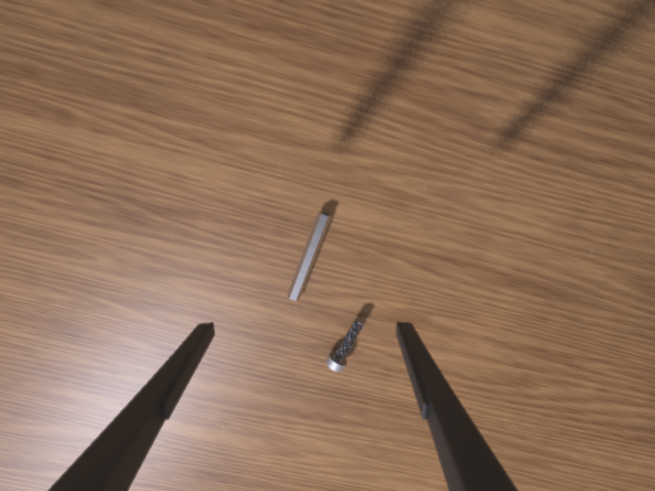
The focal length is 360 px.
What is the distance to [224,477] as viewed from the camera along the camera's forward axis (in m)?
0.244

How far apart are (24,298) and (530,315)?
0.933 feet

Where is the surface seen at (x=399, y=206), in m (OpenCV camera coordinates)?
(0.037, -0.020, 0.184)

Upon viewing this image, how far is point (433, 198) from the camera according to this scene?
0.600 feet

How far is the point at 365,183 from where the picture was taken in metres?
0.181

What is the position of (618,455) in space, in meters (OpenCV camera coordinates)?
(0.188, 0.136, 0.234)

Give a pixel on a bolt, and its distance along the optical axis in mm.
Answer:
(338, 356), 203 mm

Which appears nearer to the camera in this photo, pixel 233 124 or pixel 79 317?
pixel 233 124

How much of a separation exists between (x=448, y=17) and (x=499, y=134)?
2.26 inches

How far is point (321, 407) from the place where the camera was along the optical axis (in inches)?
8.84

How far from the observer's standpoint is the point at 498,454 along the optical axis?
0.770ft

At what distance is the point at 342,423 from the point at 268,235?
5.13 inches

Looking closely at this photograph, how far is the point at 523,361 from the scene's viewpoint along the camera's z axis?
0.697 feet

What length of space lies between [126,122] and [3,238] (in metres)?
0.096

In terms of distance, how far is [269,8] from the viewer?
0.517 feet

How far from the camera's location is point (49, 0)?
0.158 meters

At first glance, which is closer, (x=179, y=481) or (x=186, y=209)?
(x=186, y=209)

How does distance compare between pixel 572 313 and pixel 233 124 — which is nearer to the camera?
pixel 233 124
